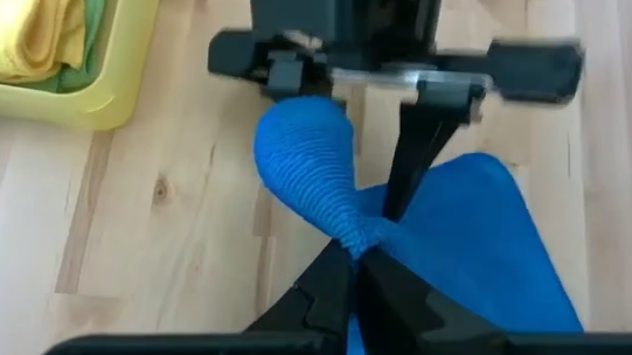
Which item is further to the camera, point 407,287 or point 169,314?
point 169,314

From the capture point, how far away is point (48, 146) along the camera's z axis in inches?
9.15

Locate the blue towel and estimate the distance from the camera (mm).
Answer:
(351, 225), 98 mm

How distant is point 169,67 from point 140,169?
0.073 m

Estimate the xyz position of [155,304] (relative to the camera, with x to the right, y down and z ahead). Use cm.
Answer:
(-9.5, 7.5, 22.1)

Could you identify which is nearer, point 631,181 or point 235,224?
point 235,224

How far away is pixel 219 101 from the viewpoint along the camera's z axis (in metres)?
0.257

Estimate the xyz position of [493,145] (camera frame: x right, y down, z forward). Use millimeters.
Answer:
(132, -24, 282)

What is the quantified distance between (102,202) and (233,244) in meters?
0.083

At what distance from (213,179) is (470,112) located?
157 millimetres

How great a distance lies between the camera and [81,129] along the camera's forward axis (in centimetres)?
23.7

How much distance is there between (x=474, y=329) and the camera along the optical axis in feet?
0.187

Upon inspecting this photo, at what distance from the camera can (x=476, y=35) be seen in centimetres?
30.2

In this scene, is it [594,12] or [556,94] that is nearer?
[556,94]

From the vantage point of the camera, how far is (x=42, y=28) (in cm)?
20.4

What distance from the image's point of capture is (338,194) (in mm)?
103

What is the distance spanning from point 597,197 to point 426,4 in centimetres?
22.2

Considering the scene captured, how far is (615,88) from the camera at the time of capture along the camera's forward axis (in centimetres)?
31.2
